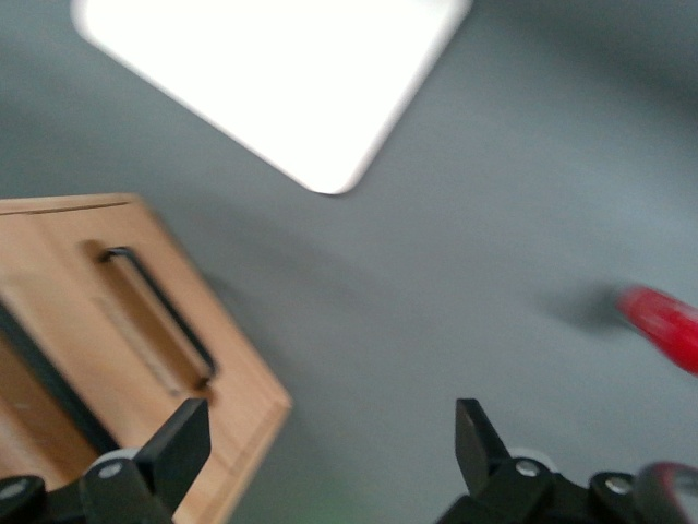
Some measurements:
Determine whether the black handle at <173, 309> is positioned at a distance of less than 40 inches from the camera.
yes
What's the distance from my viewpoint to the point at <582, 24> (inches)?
16.7 inches
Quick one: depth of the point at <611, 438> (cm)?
51.1 centimeters
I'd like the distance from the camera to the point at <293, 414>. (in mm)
570 millimeters
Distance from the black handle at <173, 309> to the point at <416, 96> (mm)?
347 millimeters
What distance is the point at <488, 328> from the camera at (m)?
0.505 meters
